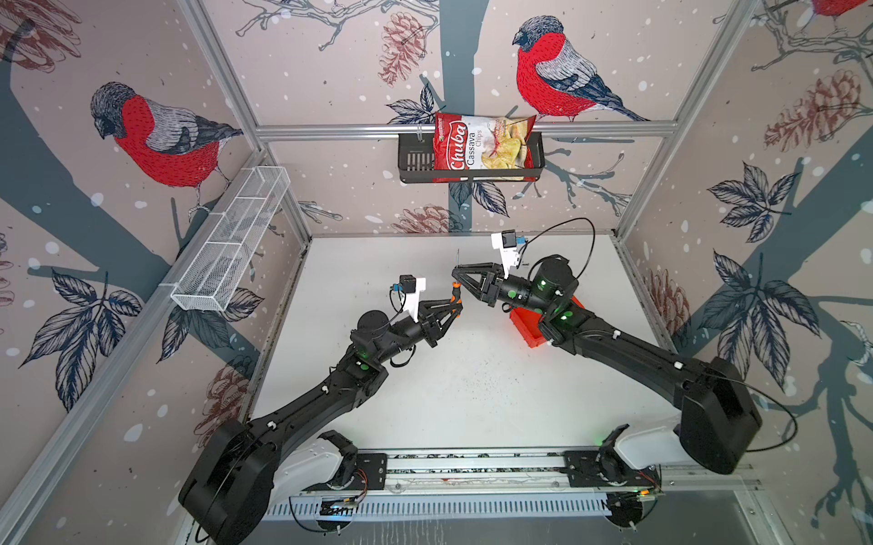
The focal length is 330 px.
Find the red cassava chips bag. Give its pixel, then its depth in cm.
(476, 143), 88.8 cm
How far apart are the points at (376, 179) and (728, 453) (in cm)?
104.5
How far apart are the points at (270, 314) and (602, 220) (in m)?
1.196
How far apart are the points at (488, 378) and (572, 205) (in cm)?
69.1
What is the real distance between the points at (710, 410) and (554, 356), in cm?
52.5
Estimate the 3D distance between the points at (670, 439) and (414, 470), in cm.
53.3
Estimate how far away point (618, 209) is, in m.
1.204
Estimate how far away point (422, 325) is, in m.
0.638
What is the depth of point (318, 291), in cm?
107.9
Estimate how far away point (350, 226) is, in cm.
124.7
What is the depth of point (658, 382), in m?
0.474
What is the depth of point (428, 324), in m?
0.643
